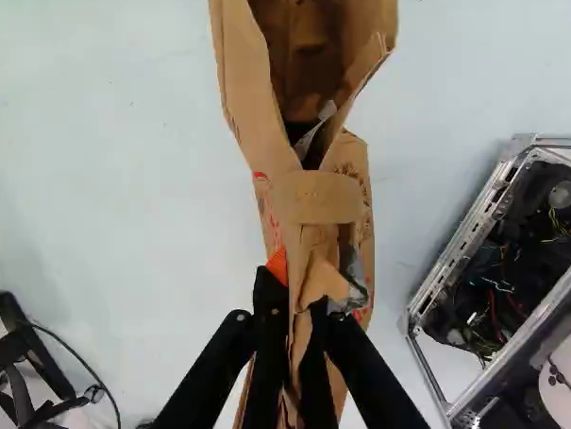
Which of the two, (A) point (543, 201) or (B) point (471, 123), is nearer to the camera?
(A) point (543, 201)

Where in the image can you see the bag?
[247,81]

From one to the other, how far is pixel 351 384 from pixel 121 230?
2.669 feet

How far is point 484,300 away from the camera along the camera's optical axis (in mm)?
496

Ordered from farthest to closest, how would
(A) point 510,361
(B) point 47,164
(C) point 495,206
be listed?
(B) point 47,164 → (C) point 495,206 → (A) point 510,361

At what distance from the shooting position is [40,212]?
723 millimetres

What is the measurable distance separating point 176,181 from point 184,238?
0.567 ft

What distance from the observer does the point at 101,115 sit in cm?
60.5

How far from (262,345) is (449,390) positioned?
3.433 feet

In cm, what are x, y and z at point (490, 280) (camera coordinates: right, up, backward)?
(46.7, -15.0, -49.3)

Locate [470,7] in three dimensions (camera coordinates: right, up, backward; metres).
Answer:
(0.379, 0.425, -0.449)

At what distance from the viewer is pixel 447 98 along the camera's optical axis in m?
0.509

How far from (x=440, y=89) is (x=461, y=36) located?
0.104 metres

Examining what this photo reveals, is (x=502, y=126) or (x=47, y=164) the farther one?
(x=47, y=164)

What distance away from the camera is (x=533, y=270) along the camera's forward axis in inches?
17.49

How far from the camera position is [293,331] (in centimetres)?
12.0

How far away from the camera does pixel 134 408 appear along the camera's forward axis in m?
1.003

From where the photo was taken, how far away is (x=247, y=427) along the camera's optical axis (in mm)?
76
